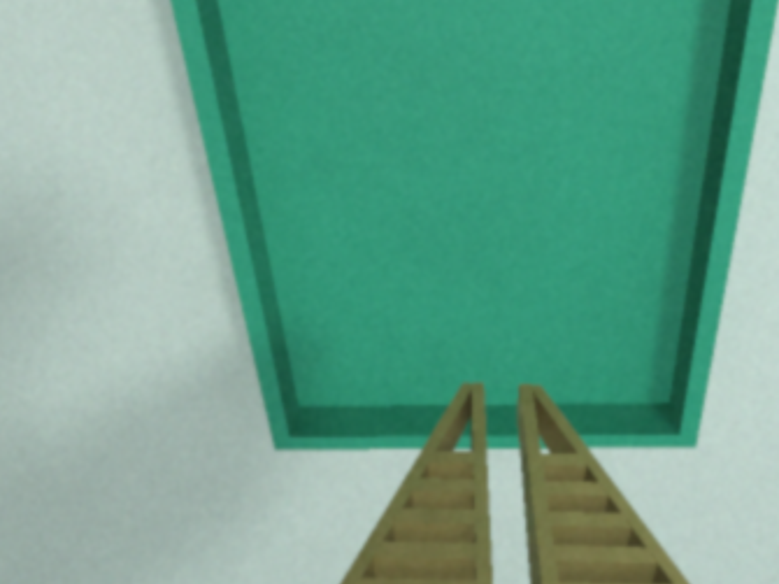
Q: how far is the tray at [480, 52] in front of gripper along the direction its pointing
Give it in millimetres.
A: Around 114 mm to go.
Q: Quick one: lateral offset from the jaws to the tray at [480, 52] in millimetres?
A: That's 2 mm to the left.
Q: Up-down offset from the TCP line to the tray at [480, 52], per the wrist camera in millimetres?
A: Shift 30 mm up to line up.
